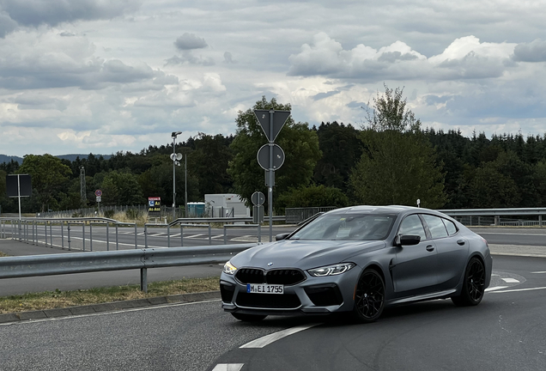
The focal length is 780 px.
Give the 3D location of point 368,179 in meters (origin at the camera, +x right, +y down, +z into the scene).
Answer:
(5.54, -0.37, 45.41)

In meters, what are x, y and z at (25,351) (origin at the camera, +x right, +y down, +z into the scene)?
(-2.37, 1.59, 7.51)

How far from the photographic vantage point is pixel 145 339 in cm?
812

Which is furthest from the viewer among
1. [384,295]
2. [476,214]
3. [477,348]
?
[476,214]

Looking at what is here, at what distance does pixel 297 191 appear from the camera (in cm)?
5750

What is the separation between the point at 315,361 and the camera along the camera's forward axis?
267 inches

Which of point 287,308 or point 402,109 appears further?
point 402,109

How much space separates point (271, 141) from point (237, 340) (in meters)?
7.79

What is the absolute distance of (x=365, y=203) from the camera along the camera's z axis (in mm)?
45875

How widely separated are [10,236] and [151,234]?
7.88m

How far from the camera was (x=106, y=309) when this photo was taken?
1082 cm

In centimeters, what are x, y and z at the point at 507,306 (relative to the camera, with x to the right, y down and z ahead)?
(318, 164, 1064)

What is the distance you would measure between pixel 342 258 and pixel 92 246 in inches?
885

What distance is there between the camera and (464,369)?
251 inches

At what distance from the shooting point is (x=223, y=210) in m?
70.3

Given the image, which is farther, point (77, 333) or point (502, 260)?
point (502, 260)

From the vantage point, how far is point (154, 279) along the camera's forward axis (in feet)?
50.2

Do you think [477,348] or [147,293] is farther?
[147,293]

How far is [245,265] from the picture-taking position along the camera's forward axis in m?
8.84

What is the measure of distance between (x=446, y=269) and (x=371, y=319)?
176cm

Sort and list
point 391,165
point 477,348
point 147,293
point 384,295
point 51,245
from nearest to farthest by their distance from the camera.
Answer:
point 477,348
point 384,295
point 147,293
point 51,245
point 391,165

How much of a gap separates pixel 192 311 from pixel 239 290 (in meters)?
1.87

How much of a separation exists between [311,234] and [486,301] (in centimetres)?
307
